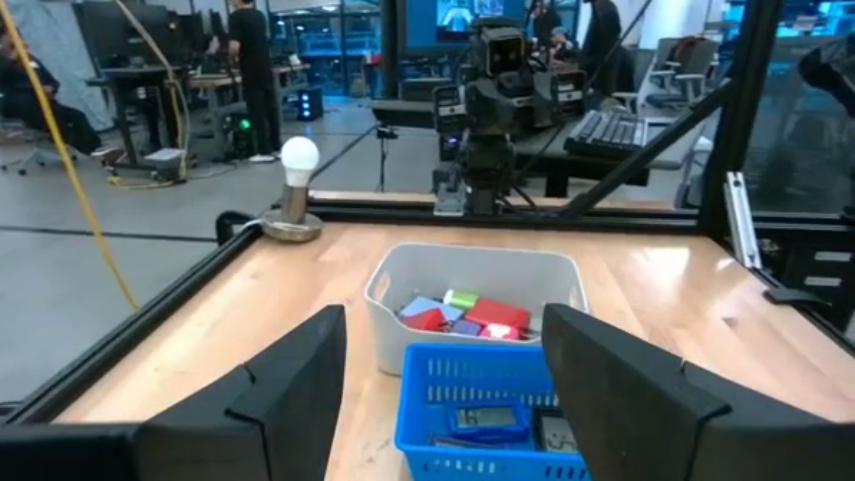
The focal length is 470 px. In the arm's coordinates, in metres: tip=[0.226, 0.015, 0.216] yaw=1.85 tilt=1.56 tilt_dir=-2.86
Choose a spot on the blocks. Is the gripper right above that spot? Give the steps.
Blocks: pixel (475, 318)
Going straight down, the gripper lands: below the image
Offset right in the image ≈ 0.063 m
Offset up in the image ≈ 0.320 m
Image right, in the arm's axes = (cos(yaw), sin(yaw)) = (cos(1.85), sin(1.85)) = (-0.276, 0.961)
Image up, in the arm's axes = (-sin(yaw), cos(yaw)) = (-0.961, -0.276)
Move = offset right · image right + offset up · image up = 0.063 · (-0.276, 0.961) + 0.320 · (-0.961, -0.276) = (-0.325, -0.028) m
Target = tip + move = (0.226, 0.015) + (-0.325, -0.028) = (-0.099, -0.013) m
Distance to move = √((-0.325)² + (-0.028)²) = 0.326 m
Lined up (within 0.02 m)? 0.326 ≥ 0.02, so no
